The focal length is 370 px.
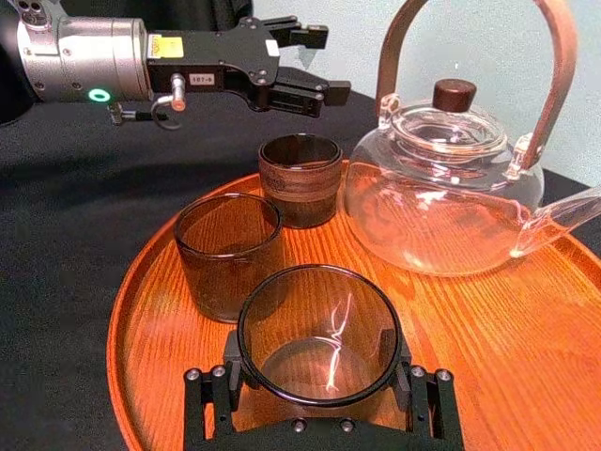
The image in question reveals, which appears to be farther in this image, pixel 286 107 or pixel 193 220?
pixel 286 107

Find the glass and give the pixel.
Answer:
(320, 328)

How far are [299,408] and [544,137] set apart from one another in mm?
199

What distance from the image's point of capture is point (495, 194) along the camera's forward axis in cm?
23.1

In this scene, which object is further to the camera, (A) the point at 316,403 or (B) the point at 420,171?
(B) the point at 420,171

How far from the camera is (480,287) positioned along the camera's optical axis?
0.849 feet

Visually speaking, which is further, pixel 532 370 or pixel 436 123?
pixel 436 123

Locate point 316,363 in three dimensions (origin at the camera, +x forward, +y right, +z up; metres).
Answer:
(0.191, 0.007, -0.068)

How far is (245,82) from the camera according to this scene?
0.276 metres

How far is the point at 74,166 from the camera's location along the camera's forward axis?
430 mm

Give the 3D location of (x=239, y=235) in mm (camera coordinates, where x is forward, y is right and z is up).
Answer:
(275, -47, -3)

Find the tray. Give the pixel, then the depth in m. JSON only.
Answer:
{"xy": [499, 328], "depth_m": 0.231}

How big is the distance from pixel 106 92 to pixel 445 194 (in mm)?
246

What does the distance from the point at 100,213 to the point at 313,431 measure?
313 mm

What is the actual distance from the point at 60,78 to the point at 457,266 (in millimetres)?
300

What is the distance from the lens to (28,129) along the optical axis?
1.733 ft

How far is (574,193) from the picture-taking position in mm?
363

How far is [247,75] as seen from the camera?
0.270m

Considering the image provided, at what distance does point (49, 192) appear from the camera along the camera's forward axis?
1.264 ft
